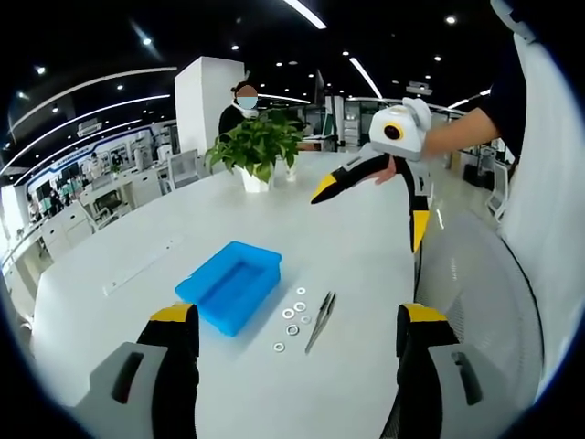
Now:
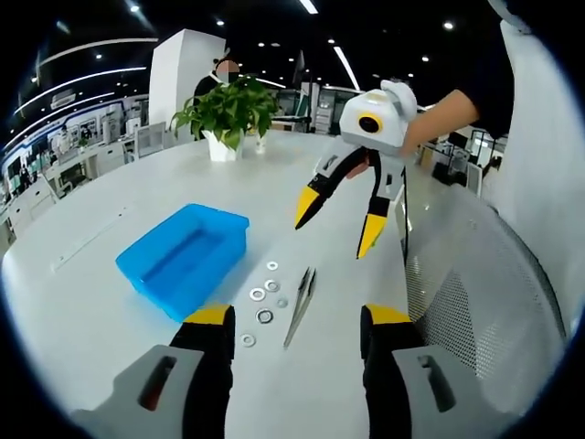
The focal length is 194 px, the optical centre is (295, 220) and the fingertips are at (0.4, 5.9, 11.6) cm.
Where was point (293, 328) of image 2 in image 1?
[313, 338]
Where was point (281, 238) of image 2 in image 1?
[309, 267]
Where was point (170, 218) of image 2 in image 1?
[217, 254]
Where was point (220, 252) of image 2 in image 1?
[260, 282]
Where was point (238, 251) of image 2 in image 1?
[274, 280]
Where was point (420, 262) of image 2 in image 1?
[429, 279]
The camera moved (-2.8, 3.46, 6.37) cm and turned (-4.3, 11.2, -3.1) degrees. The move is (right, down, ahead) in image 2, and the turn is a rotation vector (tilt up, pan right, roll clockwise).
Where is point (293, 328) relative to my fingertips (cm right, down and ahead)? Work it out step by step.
Same point in image 1: (313, 338)
Lens distortion: too large to triangulate
Estimated depth ≈ 18.6 cm
Right of the camera ≈ -0.3 cm
Down from the camera ≈ 11.6 cm
Offset = (right, down, depth) − fingertips = (-0.3, 11.6, 18.6) − (0.4, 5.9, 11.6) = (-0.7, 5.7, 7.0) cm
Is that point where the fingertips would close? no
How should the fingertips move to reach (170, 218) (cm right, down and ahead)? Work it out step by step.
Same point in image 1: (217, 254)
Lens distortion: too large to triangulate
Estimated depth ≈ 24.7 cm
Right of the camera ≈ -18.9 cm
Down from the camera ≈ -0.4 cm
Offset = (right, down, depth) − fingertips = (-18.9, -0.4, 24.7) − (0.4, 5.9, 11.6) = (-19.3, -6.3, 13.1) cm
Is that point where the fingertips would close? no
